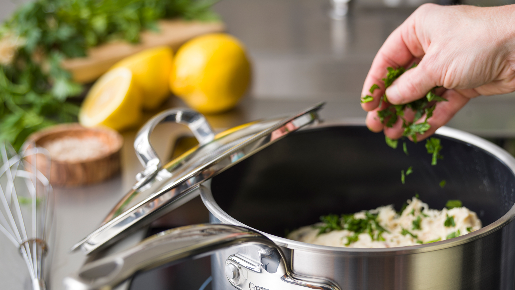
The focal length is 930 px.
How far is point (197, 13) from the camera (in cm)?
104.6
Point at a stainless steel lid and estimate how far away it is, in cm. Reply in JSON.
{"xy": [186, 168], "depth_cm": 56.5}
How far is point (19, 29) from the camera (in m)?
0.884
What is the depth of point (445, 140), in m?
0.652
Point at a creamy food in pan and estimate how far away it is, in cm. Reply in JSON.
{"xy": [391, 226], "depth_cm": 67.8}
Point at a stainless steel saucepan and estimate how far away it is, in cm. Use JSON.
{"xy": [343, 283], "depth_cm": 51.6}
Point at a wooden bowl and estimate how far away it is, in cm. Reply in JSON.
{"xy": [80, 154], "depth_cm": 78.5}
